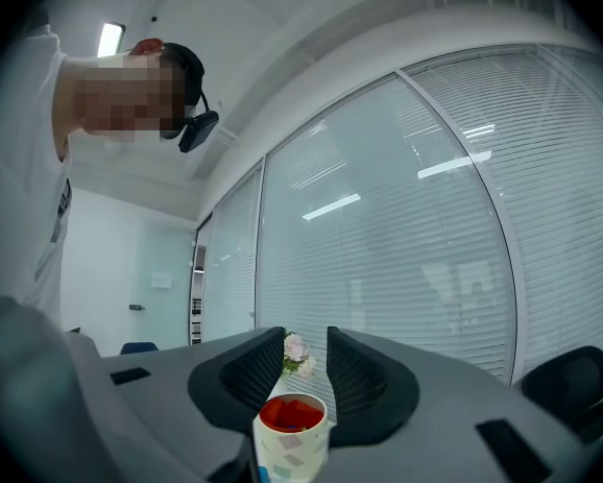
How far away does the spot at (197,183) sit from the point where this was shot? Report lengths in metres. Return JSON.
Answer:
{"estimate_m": 2.672}
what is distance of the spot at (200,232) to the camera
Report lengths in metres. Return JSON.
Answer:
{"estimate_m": 2.455}
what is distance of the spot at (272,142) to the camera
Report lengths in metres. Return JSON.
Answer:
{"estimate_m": 1.214}
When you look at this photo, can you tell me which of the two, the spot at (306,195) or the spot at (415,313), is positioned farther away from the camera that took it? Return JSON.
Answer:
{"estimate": "spot at (306,195)"}
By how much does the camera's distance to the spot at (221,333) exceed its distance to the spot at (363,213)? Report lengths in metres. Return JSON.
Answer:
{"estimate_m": 0.511}
